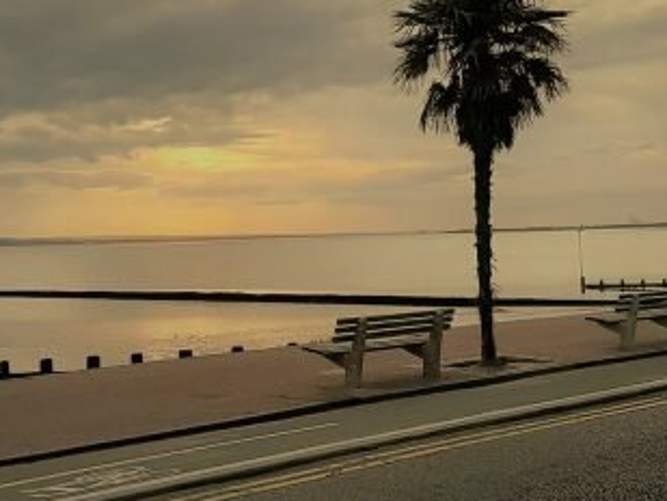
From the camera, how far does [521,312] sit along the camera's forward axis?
220 feet

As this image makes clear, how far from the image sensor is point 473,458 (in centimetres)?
1120

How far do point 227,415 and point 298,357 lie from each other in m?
8.43

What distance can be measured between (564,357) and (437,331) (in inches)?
149

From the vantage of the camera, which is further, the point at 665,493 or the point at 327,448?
the point at 327,448

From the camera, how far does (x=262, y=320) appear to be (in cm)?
8012

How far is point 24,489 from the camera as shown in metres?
10.5

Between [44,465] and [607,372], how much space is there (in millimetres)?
10556

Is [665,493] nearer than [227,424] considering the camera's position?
Yes

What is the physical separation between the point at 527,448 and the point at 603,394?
427cm

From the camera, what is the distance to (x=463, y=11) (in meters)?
20.6

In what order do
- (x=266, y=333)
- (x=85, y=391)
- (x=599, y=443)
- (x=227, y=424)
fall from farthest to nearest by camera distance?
(x=266, y=333) → (x=85, y=391) → (x=227, y=424) → (x=599, y=443)

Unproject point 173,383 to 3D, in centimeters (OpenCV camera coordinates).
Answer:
(-285, 236, 1908)

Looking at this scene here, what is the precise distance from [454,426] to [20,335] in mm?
68689

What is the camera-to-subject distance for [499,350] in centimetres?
2287

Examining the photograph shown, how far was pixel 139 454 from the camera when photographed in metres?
12.2

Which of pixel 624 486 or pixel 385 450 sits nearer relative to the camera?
pixel 624 486

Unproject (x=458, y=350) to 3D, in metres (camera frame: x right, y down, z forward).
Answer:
(2.71, 2.17, 23.25)

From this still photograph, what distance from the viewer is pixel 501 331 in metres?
28.2

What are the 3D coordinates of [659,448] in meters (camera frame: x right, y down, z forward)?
(3.47, 2.10, 11.50)

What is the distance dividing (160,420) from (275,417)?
1546 mm

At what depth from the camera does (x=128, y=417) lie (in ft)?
48.8

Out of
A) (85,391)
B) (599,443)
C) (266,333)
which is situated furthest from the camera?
(266,333)
